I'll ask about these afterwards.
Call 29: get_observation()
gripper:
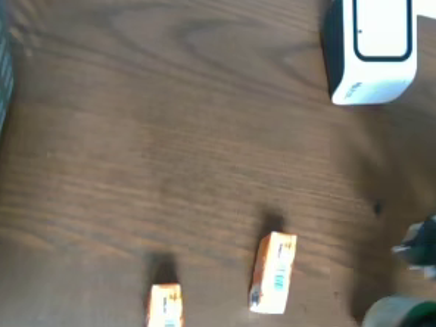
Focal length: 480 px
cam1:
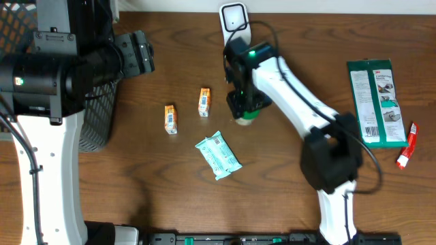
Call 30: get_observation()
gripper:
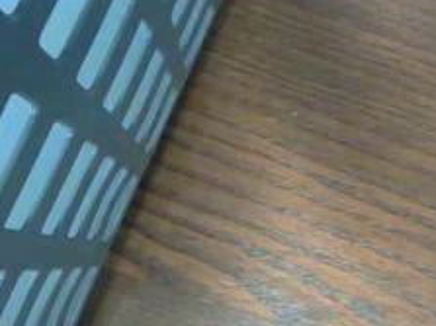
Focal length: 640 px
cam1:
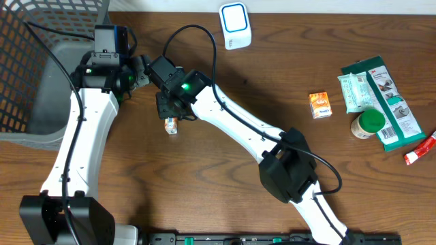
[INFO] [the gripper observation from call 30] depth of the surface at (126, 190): 29 cm
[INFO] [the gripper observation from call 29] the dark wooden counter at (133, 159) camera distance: 50 cm
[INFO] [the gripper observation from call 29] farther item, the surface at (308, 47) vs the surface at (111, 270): the surface at (308, 47)
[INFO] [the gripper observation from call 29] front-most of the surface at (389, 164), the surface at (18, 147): the surface at (18, 147)
